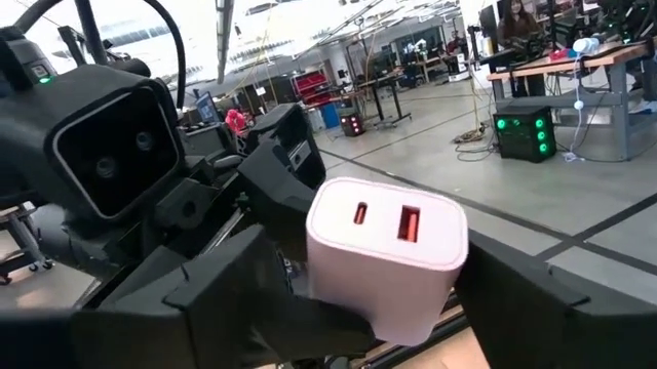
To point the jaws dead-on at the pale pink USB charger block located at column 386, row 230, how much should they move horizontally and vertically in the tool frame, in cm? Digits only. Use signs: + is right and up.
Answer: (0.5, 1.4)
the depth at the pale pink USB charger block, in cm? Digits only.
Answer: 8.7
